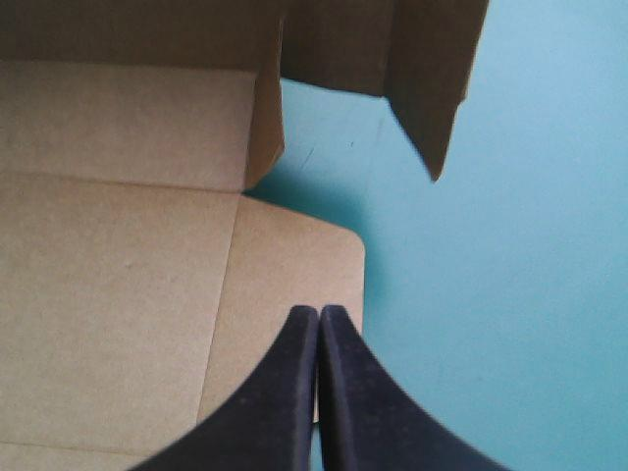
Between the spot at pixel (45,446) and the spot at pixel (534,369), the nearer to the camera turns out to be the spot at pixel (45,446).
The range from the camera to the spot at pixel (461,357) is 32.5 centimeters.
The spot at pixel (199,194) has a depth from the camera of 36.3 centimeters.
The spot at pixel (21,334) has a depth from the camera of 29.9 centimeters.
